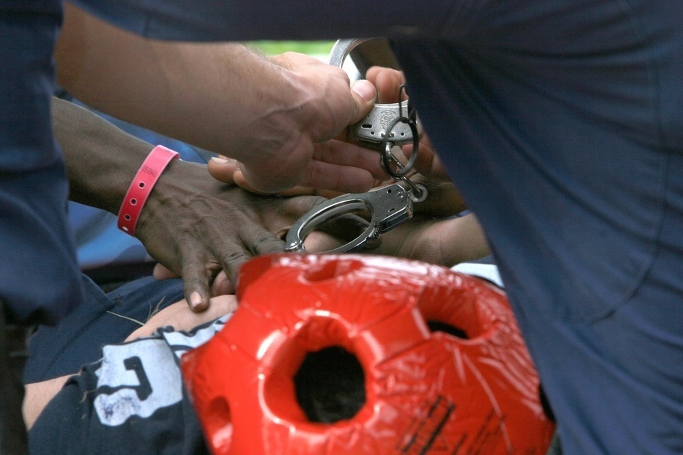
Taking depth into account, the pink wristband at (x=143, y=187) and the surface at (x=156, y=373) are 0.242 metres apart.
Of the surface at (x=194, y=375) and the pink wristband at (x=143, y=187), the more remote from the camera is the pink wristband at (x=143, y=187).
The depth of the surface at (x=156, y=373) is 0.693 metres.
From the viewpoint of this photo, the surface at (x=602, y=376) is 0.575 metres away.
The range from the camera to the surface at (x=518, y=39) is 0.540 metres.
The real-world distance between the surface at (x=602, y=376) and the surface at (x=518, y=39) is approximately 0.177 metres.
